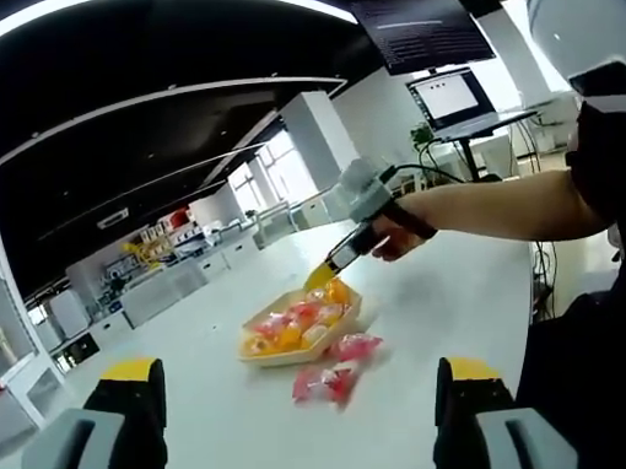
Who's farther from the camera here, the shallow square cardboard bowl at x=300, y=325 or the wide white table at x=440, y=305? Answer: The shallow square cardboard bowl.
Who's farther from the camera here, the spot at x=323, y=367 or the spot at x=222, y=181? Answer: The spot at x=222, y=181.
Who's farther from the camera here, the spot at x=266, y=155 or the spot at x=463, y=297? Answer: The spot at x=266, y=155.
